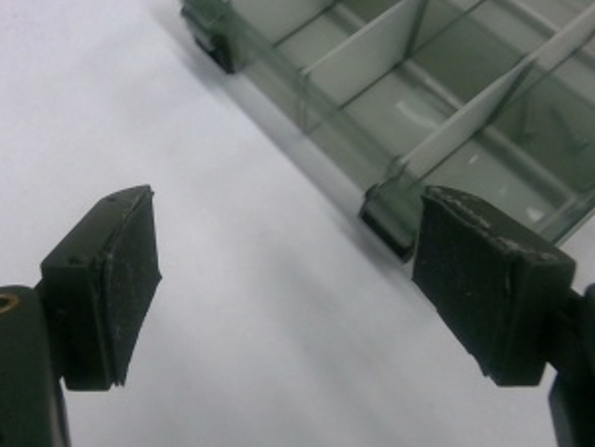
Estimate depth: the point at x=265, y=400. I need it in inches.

It's roughly 6.2 inches from the lens.

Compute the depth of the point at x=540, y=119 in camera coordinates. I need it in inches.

Its depth is about 6.9 inches.

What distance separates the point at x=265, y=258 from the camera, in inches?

Approximately 6.9 inches.

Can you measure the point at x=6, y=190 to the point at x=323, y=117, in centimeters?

It comes to 14.8 centimeters.

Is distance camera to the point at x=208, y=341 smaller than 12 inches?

Yep

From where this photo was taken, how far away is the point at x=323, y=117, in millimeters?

Roughly 163 millimeters.

